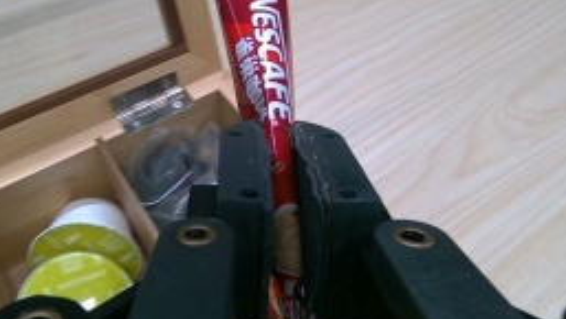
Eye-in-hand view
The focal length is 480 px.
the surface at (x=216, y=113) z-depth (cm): 25.9
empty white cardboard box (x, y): not in the image
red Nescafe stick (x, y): (x=252, y=29)
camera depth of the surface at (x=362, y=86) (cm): 37.2
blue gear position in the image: can't see any blue gear
